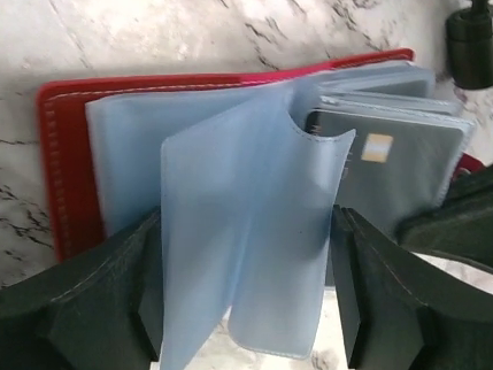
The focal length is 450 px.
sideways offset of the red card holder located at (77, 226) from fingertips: 54 millimeters left
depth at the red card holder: 138 millimeters
